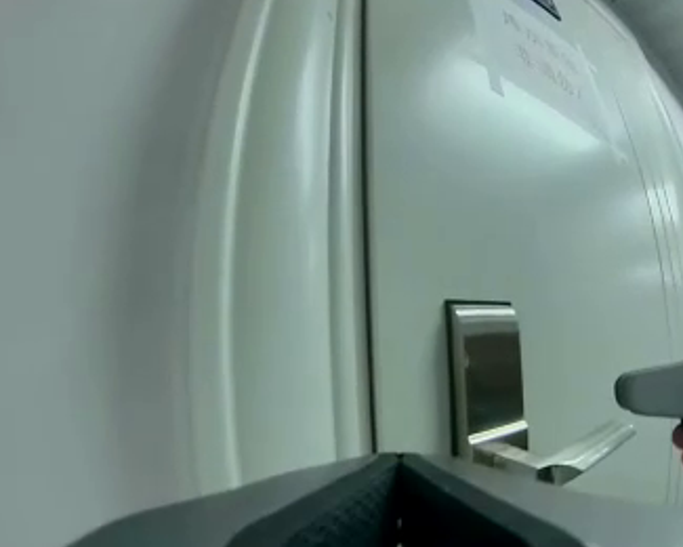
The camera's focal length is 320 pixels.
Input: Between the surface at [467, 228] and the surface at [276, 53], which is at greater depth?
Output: surface at [467, 228]
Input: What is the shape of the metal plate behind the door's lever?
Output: An upright rectangle
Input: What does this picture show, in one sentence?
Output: A close view of a pale door and its frame, with a shiny metal lever handle and a paper notice taped higher up, seen from above a dark gripper.
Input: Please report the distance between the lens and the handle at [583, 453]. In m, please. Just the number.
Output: 0.161
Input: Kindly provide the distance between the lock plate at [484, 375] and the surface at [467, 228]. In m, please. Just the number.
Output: 0.118
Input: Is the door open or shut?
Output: Shut
